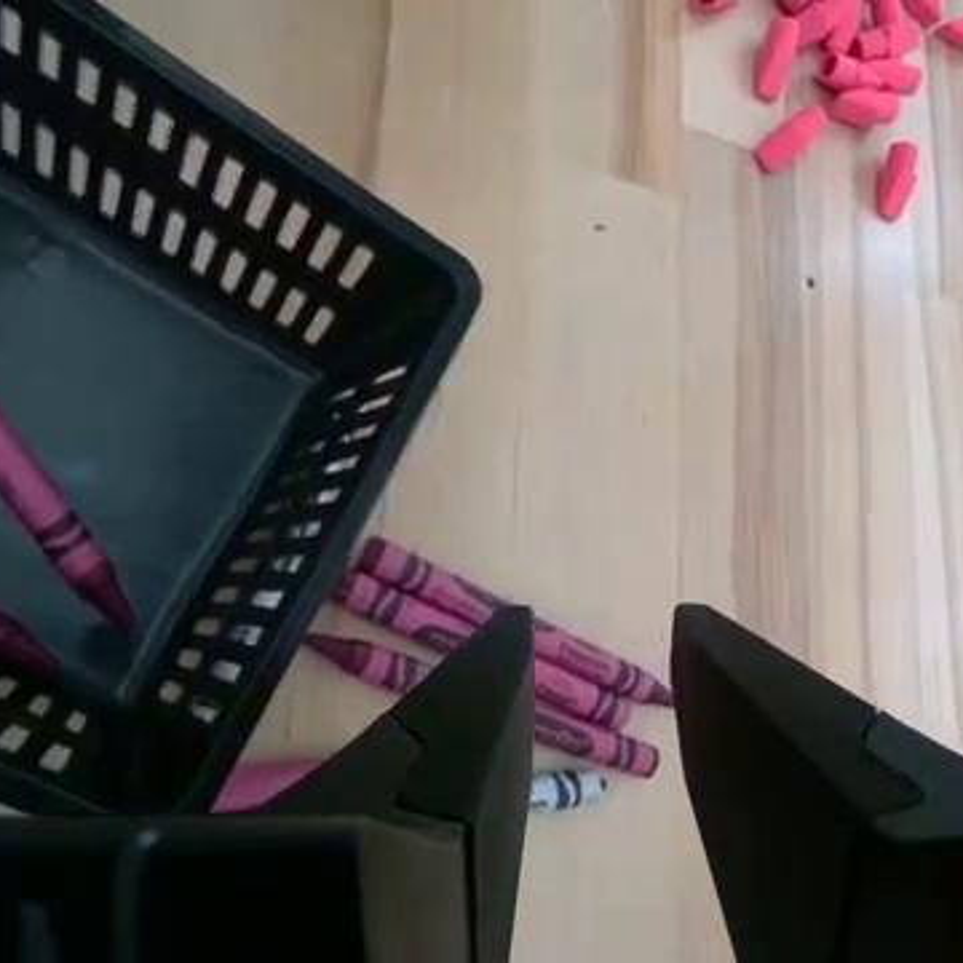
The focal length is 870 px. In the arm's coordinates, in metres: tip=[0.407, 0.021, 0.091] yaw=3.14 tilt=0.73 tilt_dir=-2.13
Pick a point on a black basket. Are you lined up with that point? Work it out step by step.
Black basket: pixel (349, 279)
Spot straight below the gripper: (399, 662)
Offset right in the picture ≈ -0.022 m
Offset up in the picture ≈ 0.077 m
Picture right, in the arm's axes = (cos(yaw), sin(yaw)) = (cos(3.14), sin(3.14)) = (-1.000, 0.002)
Picture up, in the arm's axes = (-sin(yaw), cos(yaw)) = (-0.002, -1.000)
Move = offset right × picture right + offset up × picture up = -0.022 × (-1.000, 0.002) + 0.077 × (-0.002, -1.000) = (0.022, -0.077) m
New position = tip + move = (0.407, 0.021) + (0.022, -0.077) = (0.429, -0.056) m
Distance to move = √(0.022² + (-0.077)²) = 0.080 m
Lined up (within 0.02 m)? 0.080 ≥ 0.02, so no
